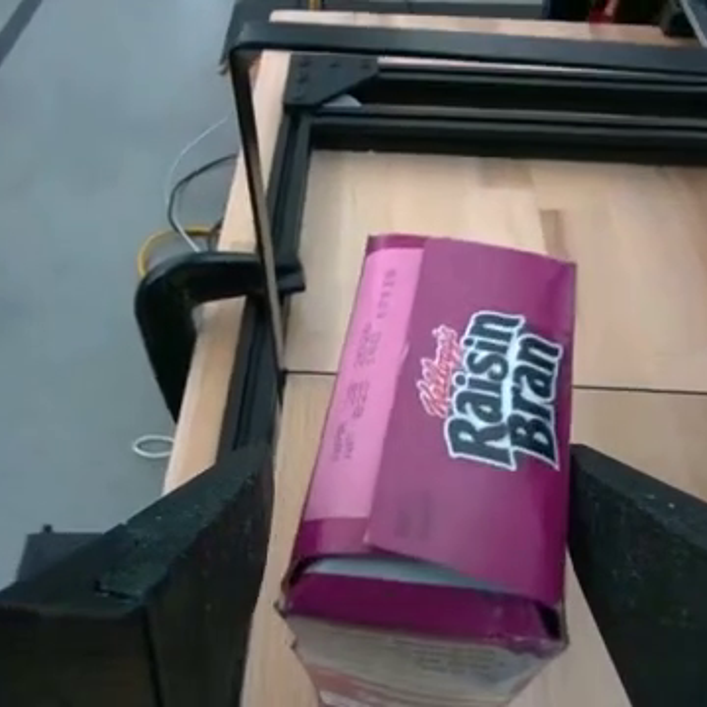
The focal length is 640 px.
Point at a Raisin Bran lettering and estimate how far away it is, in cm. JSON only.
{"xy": [486, 385], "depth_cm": 9.8}
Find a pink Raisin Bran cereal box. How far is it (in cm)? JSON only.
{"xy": [421, 605], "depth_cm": 8.5}
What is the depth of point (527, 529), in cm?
8.7
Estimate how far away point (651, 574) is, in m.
0.077
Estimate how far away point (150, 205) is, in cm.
159.5
